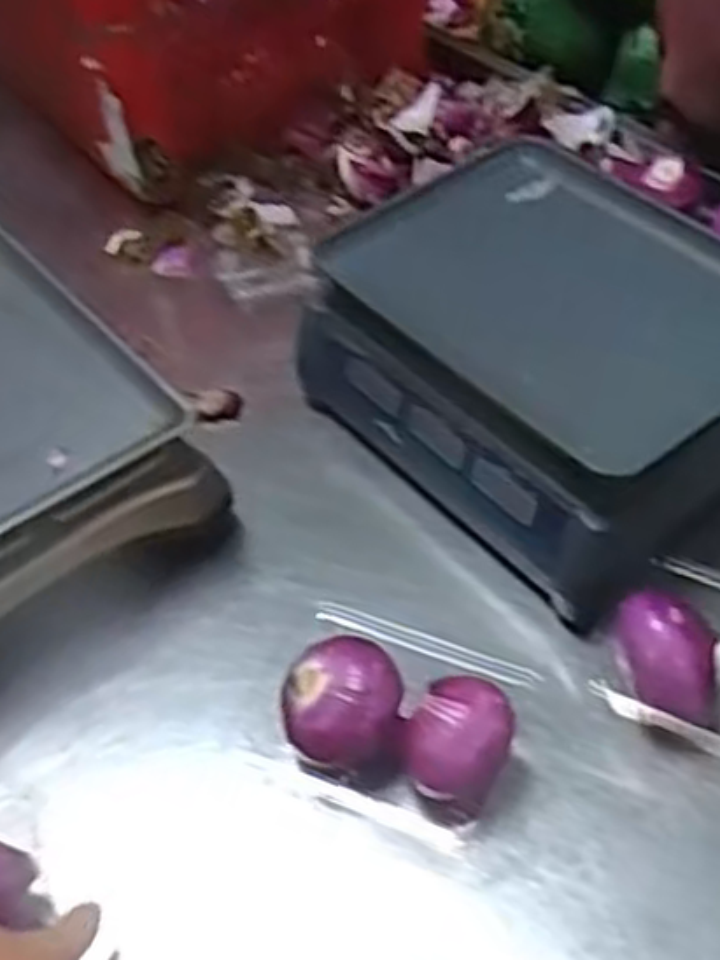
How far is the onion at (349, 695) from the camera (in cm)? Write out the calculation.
Edge pixels: (344, 634), (344, 773)
True size ≈ 8.8 cm
Apparent size = 773 − 634 = 139 px
Focal length ≈ 1170 px
Depth = focal length × true size / apparent size = 1170 × 8.8 / 139 = 74.1 cm
